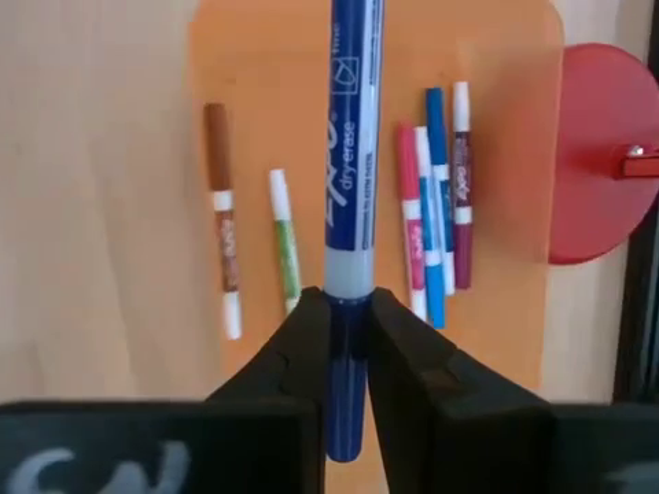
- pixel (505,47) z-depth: 25.8cm
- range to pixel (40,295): 23.4cm
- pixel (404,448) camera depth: 7.3cm
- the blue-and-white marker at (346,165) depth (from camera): 9.0cm
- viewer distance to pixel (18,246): 22.6cm
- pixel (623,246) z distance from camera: 36.3cm
